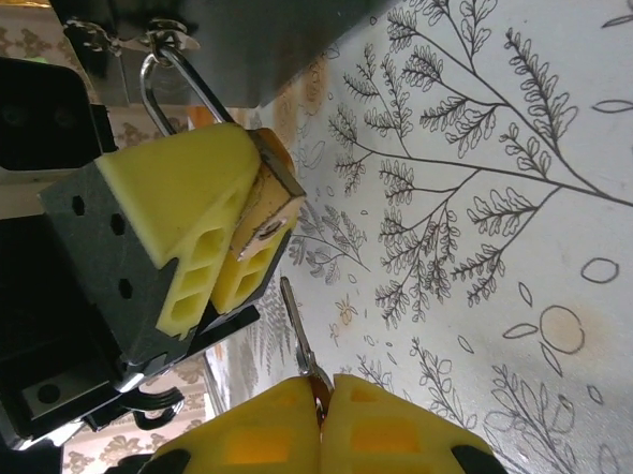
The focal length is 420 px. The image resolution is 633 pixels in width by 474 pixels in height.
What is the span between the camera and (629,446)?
67mm

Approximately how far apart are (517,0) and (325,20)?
0.225ft

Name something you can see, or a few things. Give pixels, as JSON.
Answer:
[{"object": "key", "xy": [298, 326]}]

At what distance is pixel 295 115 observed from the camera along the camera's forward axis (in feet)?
0.658

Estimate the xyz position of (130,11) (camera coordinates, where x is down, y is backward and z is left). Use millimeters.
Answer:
(-63, -116, 52)

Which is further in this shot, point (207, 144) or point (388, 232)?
point (388, 232)

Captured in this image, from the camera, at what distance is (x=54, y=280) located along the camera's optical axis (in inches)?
5.28

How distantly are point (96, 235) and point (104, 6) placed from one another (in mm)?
62

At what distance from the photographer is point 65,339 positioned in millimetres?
130

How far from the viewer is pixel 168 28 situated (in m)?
0.125

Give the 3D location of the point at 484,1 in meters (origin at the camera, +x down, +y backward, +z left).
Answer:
(-0.049, -0.087, -0.035)

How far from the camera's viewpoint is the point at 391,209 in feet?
0.420

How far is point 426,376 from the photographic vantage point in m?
0.118

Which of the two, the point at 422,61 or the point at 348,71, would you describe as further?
the point at 348,71

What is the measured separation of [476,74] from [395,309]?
0.071m

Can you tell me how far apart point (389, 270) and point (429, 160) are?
0.039 m

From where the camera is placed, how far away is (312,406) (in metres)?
0.076

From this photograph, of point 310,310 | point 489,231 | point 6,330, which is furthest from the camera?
point 310,310
